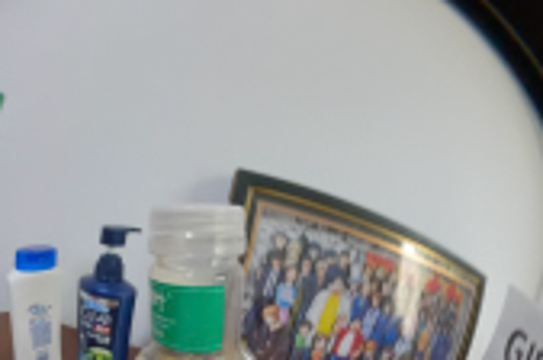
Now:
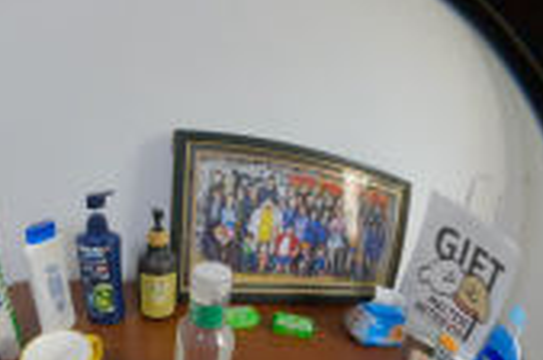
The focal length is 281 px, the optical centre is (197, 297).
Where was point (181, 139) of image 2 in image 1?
[243, 183]
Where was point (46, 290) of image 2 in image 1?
[27, 335]
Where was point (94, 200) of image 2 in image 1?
[112, 236]
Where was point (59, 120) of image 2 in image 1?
[102, 135]
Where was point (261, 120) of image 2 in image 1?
[340, 180]
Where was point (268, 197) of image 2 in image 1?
[338, 278]
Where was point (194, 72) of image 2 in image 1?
[268, 106]
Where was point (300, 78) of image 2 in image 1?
[385, 136]
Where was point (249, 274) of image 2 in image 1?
out of view
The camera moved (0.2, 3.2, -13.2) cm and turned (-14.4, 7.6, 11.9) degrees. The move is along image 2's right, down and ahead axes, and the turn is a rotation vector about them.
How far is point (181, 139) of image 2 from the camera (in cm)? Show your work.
In image 1: (243, 183)
Lens distortion: too large to triangulate
Depth by eye ≈ 45.1 cm
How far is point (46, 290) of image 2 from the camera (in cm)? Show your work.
In image 1: (27, 335)
Lens distortion: too large to triangulate
Depth by eye ≈ 41.0 cm
